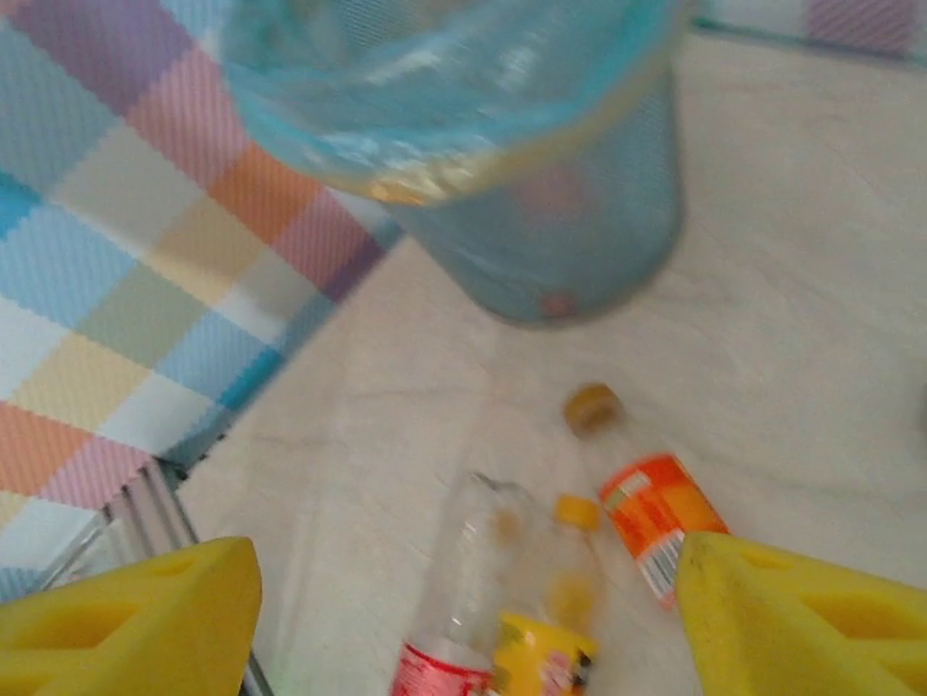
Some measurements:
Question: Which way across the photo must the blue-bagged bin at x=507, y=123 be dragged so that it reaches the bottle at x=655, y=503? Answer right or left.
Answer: Right.

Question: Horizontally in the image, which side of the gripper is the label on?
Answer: Right.

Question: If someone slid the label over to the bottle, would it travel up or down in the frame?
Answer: Up.

